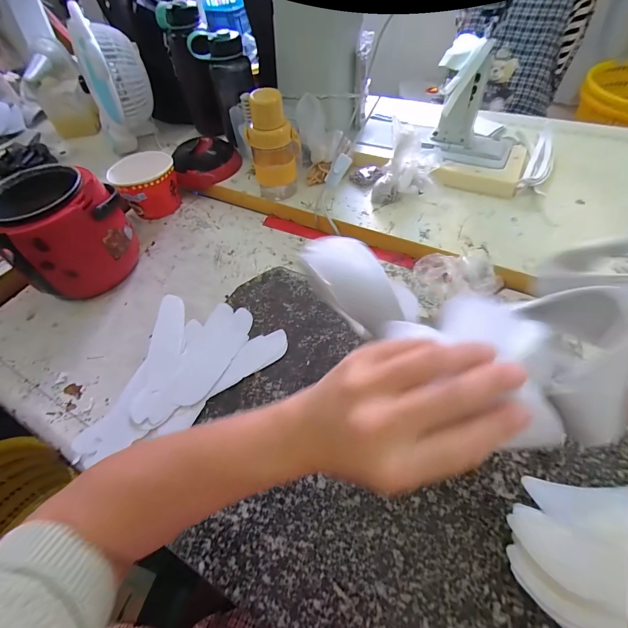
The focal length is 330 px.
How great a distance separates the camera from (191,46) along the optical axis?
0.69 m

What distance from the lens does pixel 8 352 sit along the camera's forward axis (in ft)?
1.72

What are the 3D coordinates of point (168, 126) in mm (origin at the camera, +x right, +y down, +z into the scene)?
(-434, -559, 981)

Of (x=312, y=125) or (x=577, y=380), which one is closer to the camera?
(x=577, y=380)

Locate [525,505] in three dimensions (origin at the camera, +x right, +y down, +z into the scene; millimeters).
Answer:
(209, 190, 338)

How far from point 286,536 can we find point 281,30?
36.38 inches

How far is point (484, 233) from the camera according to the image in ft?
1.90

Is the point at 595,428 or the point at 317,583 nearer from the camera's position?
the point at 595,428

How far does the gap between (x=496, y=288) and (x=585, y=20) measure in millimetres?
874

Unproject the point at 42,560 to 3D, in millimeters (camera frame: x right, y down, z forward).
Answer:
(-154, 140, 189)

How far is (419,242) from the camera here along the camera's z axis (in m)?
0.58

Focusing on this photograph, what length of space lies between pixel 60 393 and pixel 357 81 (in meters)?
0.84

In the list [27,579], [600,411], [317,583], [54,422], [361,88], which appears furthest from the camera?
[361,88]

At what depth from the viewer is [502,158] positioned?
678mm

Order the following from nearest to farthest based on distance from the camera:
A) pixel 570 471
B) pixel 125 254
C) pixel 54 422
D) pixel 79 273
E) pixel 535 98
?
pixel 570 471, pixel 54 422, pixel 79 273, pixel 125 254, pixel 535 98

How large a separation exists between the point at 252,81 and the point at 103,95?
35.6 cm

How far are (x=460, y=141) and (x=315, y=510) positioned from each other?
0.74 meters

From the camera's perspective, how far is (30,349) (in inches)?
20.82

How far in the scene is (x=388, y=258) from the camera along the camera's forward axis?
584mm

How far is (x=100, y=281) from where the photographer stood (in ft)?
1.87

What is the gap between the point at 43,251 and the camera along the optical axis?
48.2 cm

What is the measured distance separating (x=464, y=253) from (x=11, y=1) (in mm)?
1854
